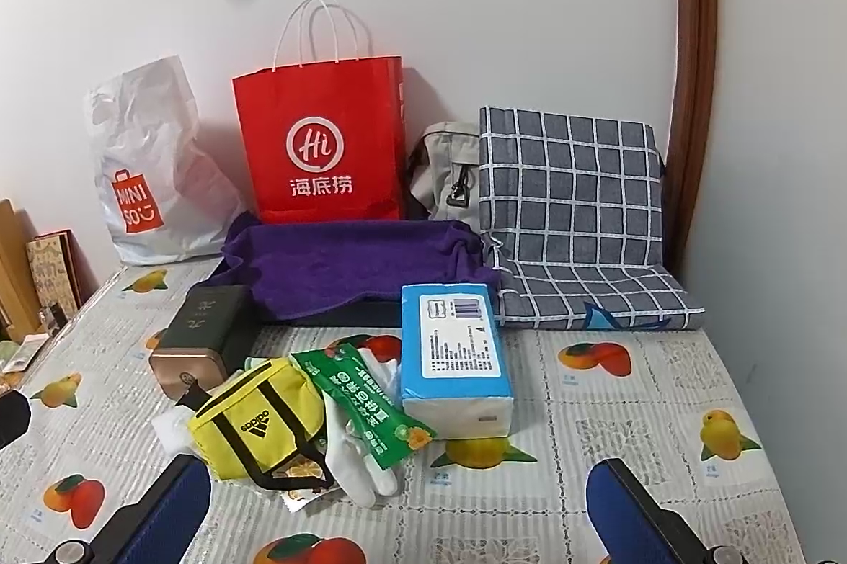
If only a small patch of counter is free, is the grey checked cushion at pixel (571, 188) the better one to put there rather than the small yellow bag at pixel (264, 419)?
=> No.
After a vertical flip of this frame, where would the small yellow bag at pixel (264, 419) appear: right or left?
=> Left.
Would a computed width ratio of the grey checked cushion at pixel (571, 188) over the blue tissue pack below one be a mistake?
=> Yes.
